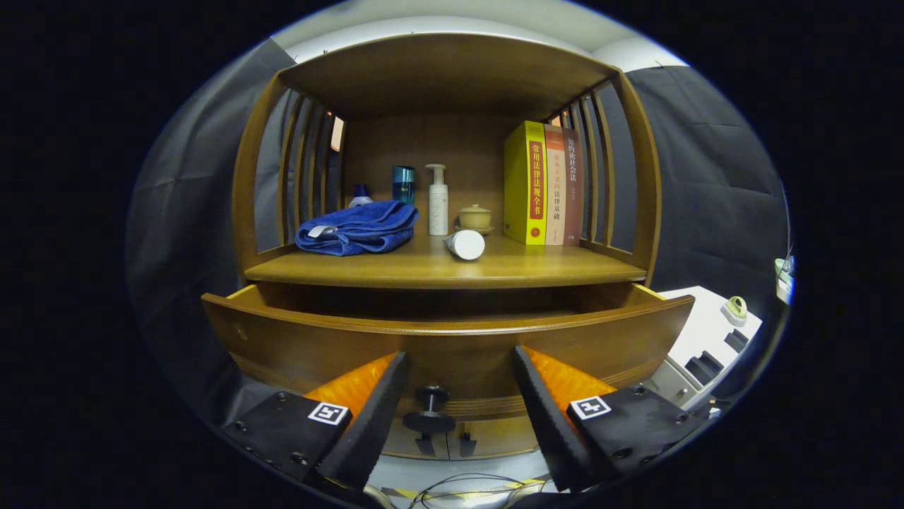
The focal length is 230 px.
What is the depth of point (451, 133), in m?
0.496
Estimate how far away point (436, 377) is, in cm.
14.7
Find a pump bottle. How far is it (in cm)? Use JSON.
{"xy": [438, 201], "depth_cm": 50.8}
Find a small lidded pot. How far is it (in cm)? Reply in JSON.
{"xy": [474, 217], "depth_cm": 48.5}
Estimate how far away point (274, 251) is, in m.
0.286
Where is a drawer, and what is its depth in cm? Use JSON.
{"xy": [453, 346], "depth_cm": 14.1}
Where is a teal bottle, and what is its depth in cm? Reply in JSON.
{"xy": [403, 184], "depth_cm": 48.5}
